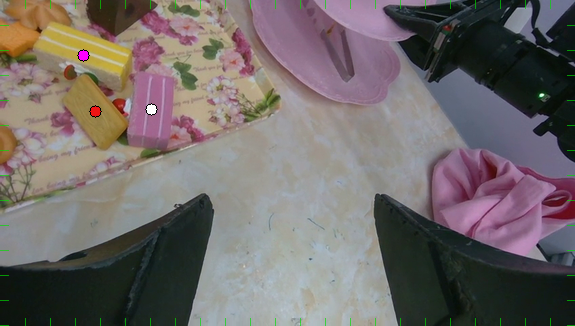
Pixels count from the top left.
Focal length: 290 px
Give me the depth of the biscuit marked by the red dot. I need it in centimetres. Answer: 23.9 centimeters
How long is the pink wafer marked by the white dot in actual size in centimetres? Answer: 6.9 centimeters
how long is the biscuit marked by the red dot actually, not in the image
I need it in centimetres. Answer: 5.6 centimeters
